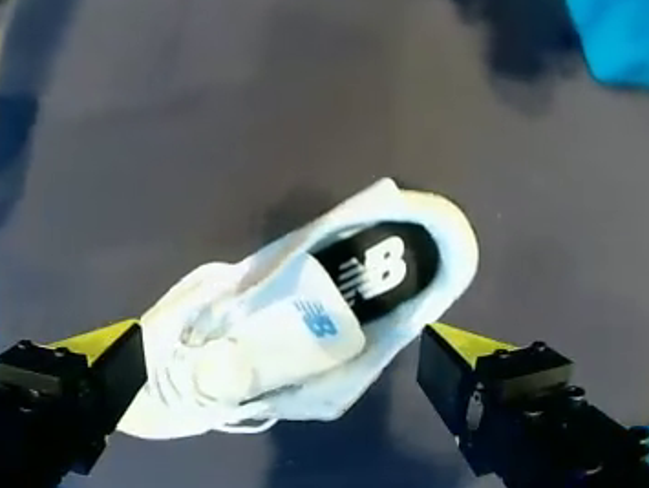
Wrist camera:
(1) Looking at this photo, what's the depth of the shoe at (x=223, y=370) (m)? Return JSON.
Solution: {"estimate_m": 0.210}
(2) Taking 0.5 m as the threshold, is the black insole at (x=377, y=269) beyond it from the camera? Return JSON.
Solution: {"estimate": false}
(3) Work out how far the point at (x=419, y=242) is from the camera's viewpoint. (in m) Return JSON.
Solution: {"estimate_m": 0.257}
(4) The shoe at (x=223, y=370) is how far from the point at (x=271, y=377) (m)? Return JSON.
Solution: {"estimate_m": 0.028}
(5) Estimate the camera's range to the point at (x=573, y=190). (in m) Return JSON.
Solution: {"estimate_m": 0.302}
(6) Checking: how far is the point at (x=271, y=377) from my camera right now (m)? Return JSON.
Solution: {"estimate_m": 0.212}
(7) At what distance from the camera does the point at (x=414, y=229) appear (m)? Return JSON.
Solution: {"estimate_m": 0.258}
